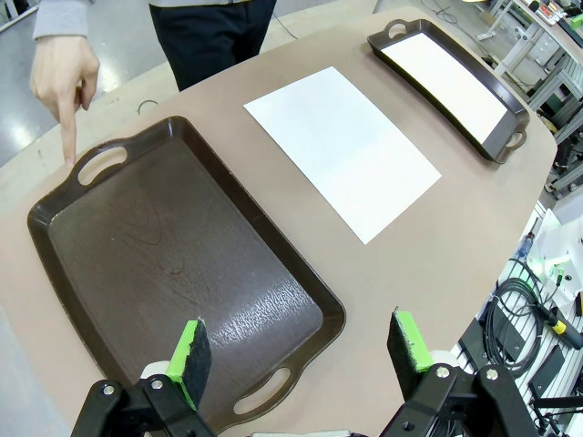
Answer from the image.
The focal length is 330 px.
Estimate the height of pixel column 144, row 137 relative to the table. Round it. Its height is 2 cm.
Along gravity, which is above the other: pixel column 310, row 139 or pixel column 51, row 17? Pixel column 51, row 17 is higher.
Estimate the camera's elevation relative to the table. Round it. The camera is at 42 cm.
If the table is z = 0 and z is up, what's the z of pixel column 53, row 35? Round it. Its height is 21 cm.
